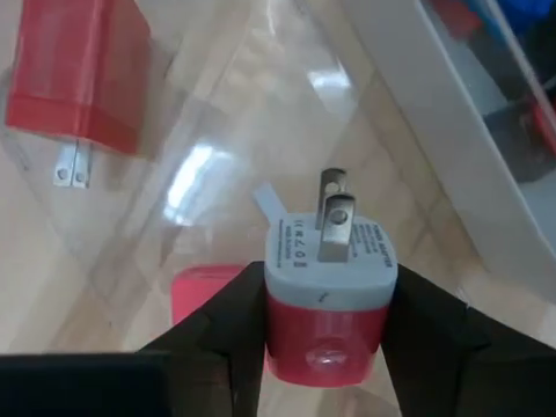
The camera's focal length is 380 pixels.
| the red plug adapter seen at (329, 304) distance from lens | 79 millimeters |
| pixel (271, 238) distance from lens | 94 millimeters |
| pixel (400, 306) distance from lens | 82 millimeters |
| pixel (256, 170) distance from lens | 170 millimeters |
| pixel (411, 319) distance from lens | 77 millimeters |
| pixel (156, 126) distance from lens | 168 millimeters |
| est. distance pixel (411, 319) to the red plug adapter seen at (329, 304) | 17 millimeters |
